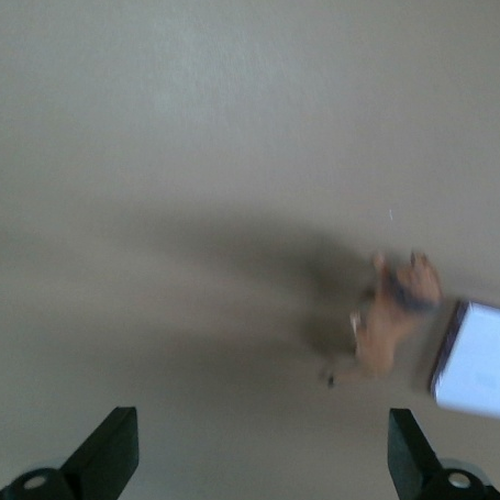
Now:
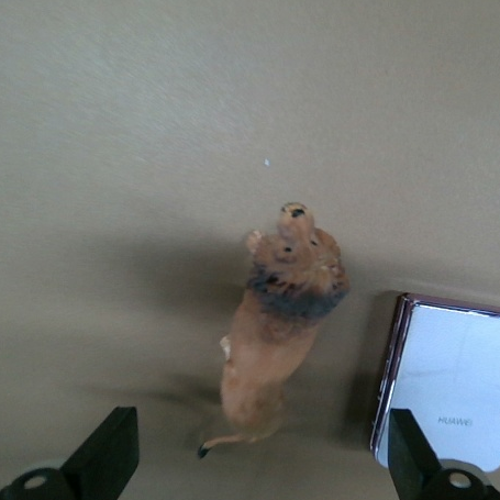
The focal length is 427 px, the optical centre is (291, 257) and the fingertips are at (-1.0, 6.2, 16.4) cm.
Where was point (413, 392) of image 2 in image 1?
[461, 362]
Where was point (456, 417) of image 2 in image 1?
[486, 379]
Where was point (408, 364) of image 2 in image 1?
[460, 344]
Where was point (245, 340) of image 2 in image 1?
[380, 320]
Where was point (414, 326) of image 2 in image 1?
[467, 325]
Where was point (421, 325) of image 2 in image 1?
[472, 323]
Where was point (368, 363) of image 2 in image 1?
[434, 339]
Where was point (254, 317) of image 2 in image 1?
[386, 308]
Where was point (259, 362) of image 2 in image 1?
[388, 333]
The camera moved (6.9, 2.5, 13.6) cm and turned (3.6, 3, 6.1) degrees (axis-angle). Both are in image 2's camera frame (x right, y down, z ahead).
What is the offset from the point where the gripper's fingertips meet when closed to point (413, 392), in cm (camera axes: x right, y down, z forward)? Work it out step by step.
Same point in image 1: (461, 362)
Lens distortion: small
With the camera's turn undone = (461, 362) rotated by (-3.6, -3, -6.1) degrees = (450, 371)
Disparity in x = 450 - 413 = 37 px
Pixels from centre = 450 - 291 = 159 px
Depth = (focal length * move right - pixels from centre * move ahead) / disparity = (427 * 6.9 - 159 * 13.6) / 37 = (2946.3 - 2162.4) / 37 = 783.9 / 37 = 21.2 cm
Right of the camera = (x - centre x) * depth / focal length = (413 - 291) * 21.2 / 427 = 6.1 cm
Down from the camera = (y - centre y) * depth / focal length = (392 - 257) * 21.2 / 427 = 6.7 cm
From the fingertips = (right, down, depth) - fingertips = (6.1, 6.7, 21.2) - (-1.0, 6.2, 16.4) = (7.1, 0.5, 4.8) cm
Is that point where the fingertips would close? no
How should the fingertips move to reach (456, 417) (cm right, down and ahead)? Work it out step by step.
Same point in image 1: (486, 379)
Lens distortion: small
With the camera's turn undone = (486, 379) rotated by (-3.6, -3, -6.1) degrees = (476, 385)
Disparity in y = 385 - 417 = -32 px
Pixels from centre = 385 - 257 = 128 px
Depth = (focal length * move down - pixels from centre * move ahead) / disparity = (427 * 2.5 - 128 * 13.6) / (-32) = (1067.5 - 1740.8) / (-32) = -673.3 / (-32) = 21.0 cm
Right of the camera = (x - centre x) * depth / focal length = (456 - 291) * 21.0 / 427 = 8.1 cm
Down from the camera = (y - centre y) * depth / focal length = (417 - 257) * 21.0 / 427 = 7.9 cm
From the fingertips = (right, down, depth) - fingertips = (8.1, 7.9, 21.0) - (-1.0, 6.2, 16.4) = (9.1, 1.7, 4.6) cm
Is that point where the fingertips would close? no
